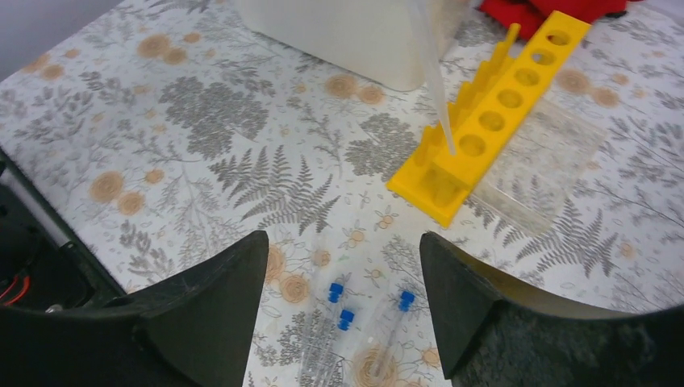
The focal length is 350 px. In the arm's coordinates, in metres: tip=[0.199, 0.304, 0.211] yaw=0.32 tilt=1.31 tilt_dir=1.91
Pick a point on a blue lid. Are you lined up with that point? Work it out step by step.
Blue lid: pixel (348, 314)
Where the gripper would land if it went straight down: (359, 306)
Gap right in the picture ≈ -0.011 m
Gap up in the picture ≈ -0.009 m
Picture right, in the arm's axes = (cos(yaw), sin(yaw)) = (cos(0.32), sin(0.32)) = (0.949, 0.315)
Picture up, in the arm's axes = (-sin(yaw), cos(yaw)) = (-0.315, 0.949)
Move = gap right × picture right + gap up × picture up = -0.011 × (0.949, 0.315) + (-0.009) × (-0.315, 0.949) = (-0.008, -0.012) m
Target = tip + move = (0.199, 0.304) + (-0.008, -0.012) = (0.191, 0.292) m
Distance to move = √((-0.008)² + (-0.012)²) = 0.014 m
Lined up (within 0.02 m)? 0.014 < 0.02, so yes
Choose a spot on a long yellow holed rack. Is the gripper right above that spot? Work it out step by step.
Long yellow holed rack: pixel (492, 121)
Where the gripper would land if it went straight down: (359, 306)
Gap right in the picture ≈ 0.125 m
Gap up in the picture ≈ 0.147 m
Picture right, in the arm's axes = (cos(yaw), sin(yaw)) = (cos(0.32), sin(0.32)) = (0.949, 0.315)
Picture up, in the arm's axes = (-sin(yaw), cos(yaw)) = (-0.315, 0.949)
Move = gap right × picture right + gap up × picture up = 0.125 × (0.949, 0.315) + 0.147 × (-0.315, 0.949) = (0.072, 0.179) m
Target = tip + move = (0.199, 0.304) + (0.072, 0.179) = (0.271, 0.483) m
Distance to move = √(0.072² + 0.179²) = 0.193 m
Lined up (within 0.02 m)? 0.193 ≥ 0.02, so no
